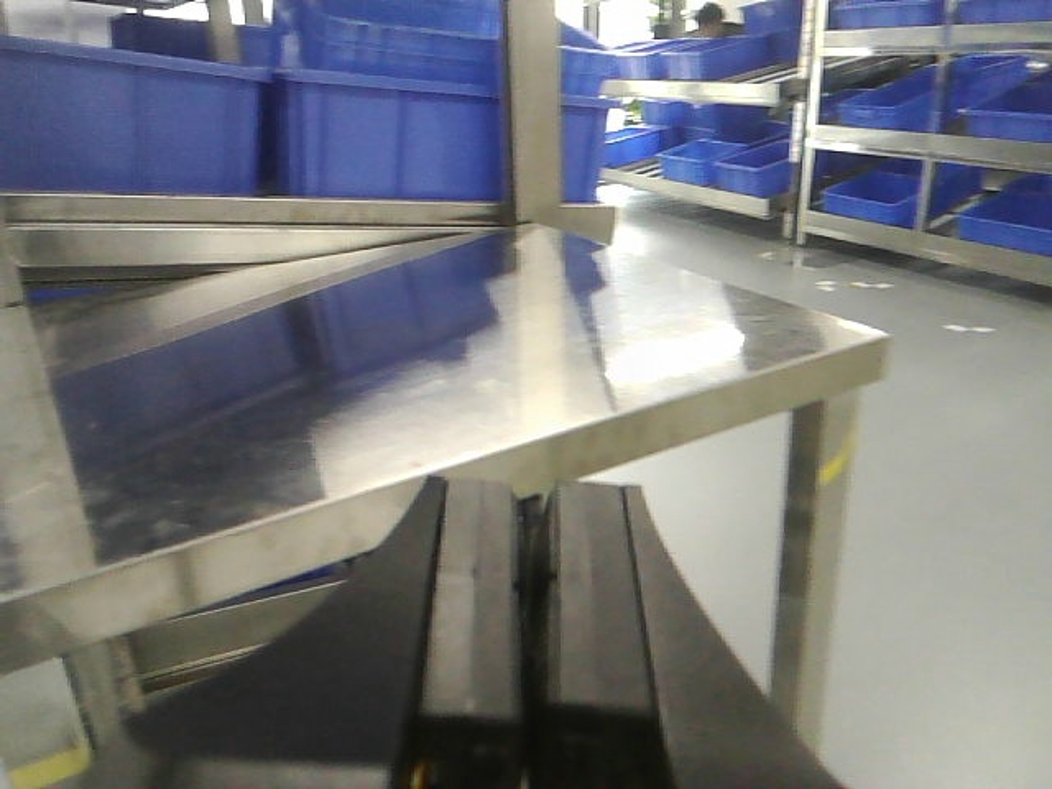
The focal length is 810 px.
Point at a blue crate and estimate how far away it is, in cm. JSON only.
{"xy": [96, 119], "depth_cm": 83.0}
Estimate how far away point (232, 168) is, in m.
1.000
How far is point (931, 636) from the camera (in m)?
1.336
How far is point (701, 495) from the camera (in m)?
1.791
